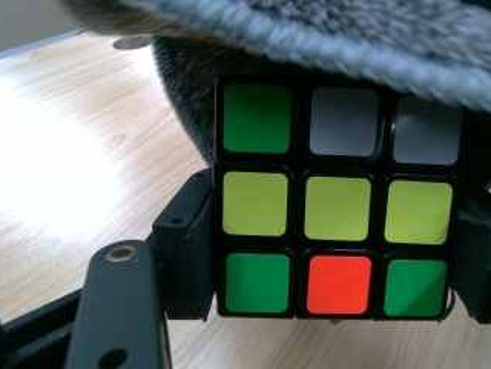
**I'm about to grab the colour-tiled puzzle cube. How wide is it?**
61 mm

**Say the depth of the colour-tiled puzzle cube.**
84 mm

